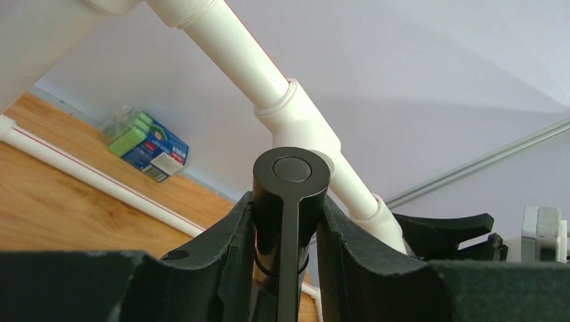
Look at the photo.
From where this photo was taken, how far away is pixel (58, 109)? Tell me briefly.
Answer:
Roughly 473 mm.
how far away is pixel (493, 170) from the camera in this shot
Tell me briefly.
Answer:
Close to 892 mm.
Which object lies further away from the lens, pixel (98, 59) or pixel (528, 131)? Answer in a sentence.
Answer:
The more distant is pixel (528, 131).
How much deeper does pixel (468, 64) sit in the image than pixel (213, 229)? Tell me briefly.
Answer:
By about 530 mm.
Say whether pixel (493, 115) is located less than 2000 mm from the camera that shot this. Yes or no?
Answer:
yes
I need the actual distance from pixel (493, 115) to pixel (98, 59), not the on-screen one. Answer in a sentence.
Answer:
I'd say 901 mm.
